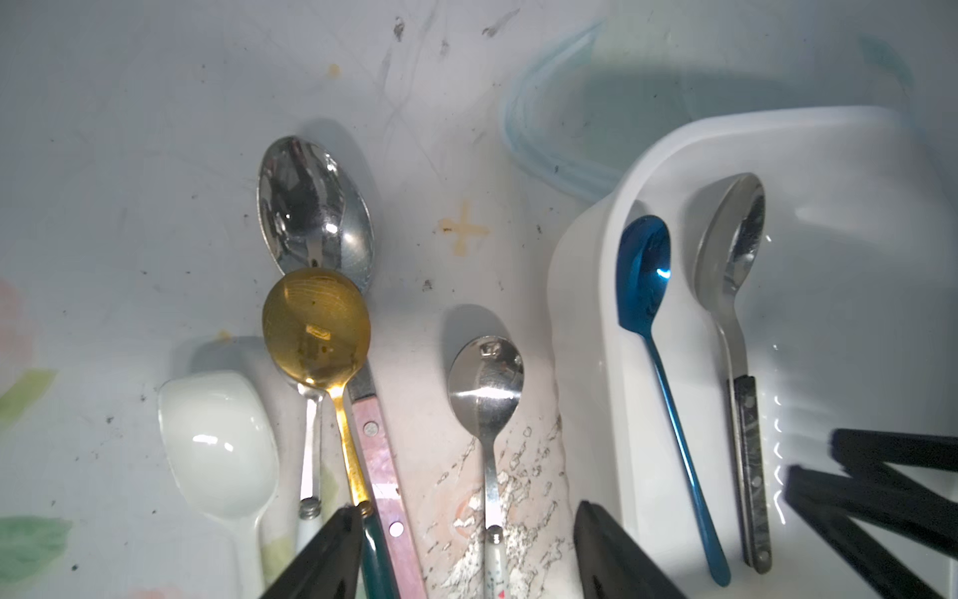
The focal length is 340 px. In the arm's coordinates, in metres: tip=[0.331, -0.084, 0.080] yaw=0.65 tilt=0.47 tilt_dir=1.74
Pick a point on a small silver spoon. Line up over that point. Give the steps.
Small silver spoon: at (487, 375)
Going straight down, the gripper lands at: (438, 417)
Error right in the image ≈ 0.018 m
Error up in the image ≈ 0.023 m
Image right, in the arm's axes = (cos(yaw), sin(yaw)) = (cos(0.65), sin(0.65)) = (0.796, 0.605)
Image up, in the arm's axes = (-sin(yaw), cos(yaw)) = (-0.605, 0.796)
Move = error right * image right + error up * image up = 0.018 * (0.796, 0.605) + 0.023 * (-0.605, 0.796) = (0.000, 0.029) m
Target = tip + move = (0.331, -0.084) + (0.000, 0.029) = (0.331, -0.055) m
Distance to move = sqrt(0.000^2 + 0.029^2) = 0.029 m
Lined up before moving (within 0.02 m)? 0.029 >= 0.02, so no
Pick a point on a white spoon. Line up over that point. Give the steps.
White spoon: at (214, 423)
Going straight down, the gripper lands at: (438, 417)
Error right in the image ≈ -0.088 m
Error up in the image ≈ 0.009 m
Image right, in the arm's axes = (cos(yaw), sin(yaw)) = (cos(0.65), sin(0.65)) = (0.796, 0.605)
Image up, in the arm's axes = (-sin(yaw), cos(yaw)) = (-0.605, 0.796)
Move = error right * image right + error up * image up = -0.088 * (0.796, 0.605) + 0.009 * (-0.605, 0.796) = (-0.075, -0.046) m
Target = tip + move = (0.331, -0.084) + (-0.075, -0.046) = (0.256, -0.130) m
Distance to move = sqrt((-0.075)^2 + (-0.046)^2) = 0.088 m
Lined up before moving (within 0.02 m)? 0.088 >= 0.02, so no
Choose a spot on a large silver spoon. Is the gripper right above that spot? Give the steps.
Large silver spoon: at (733, 235)
Going straight down, the gripper lands at: (438, 417)
Error right in the image ≈ 0.133 m
Error up in the image ≈ 0.081 m
Image right, in the arm's axes = (cos(yaw), sin(yaw)) = (cos(0.65), sin(0.65)) = (0.796, 0.605)
Image up, in the arm's axes = (-sin(yaw), cos(yaw)) = (-0.605, 0.796)
Move = error right * image right + error up * image up = 0.133 * (0.796, 0.605) + 0.081 * (-0.605, 0.796) = (0.057, 0.145) m
Target = tip + move = (0.331, -0.084) + (0.057, 0.145) = (0.388, 0.061) m
Distance to move = sqrt(0.057^2 + 0.145^2) = 0.156 m
Lined up (within 0.02 m)? 0.156 >= 0.02, so no
